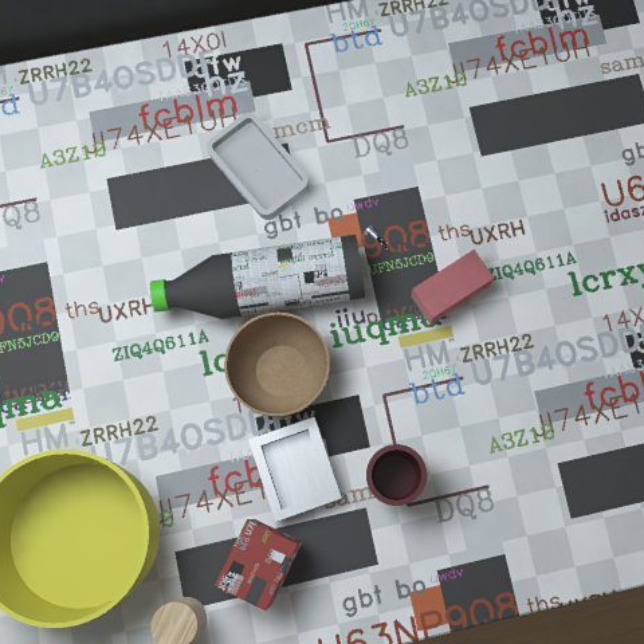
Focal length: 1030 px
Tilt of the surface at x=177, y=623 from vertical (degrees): 90 degrees
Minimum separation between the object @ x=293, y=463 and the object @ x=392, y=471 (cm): 3 cm
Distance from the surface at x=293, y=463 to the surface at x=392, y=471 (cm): 9 cm
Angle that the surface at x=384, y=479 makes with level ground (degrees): 1 degree
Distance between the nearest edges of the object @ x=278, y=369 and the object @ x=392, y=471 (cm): 7 cm
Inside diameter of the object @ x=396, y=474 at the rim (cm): 4 cm
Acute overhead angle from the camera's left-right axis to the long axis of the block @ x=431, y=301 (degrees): 33 degrees
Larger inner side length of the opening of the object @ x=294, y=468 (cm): 6 cm
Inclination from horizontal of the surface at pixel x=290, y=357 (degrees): 0 degrees
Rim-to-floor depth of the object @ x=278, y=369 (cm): 5 cm
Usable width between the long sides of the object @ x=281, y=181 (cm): 5 cm
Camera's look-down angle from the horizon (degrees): 79 degrees
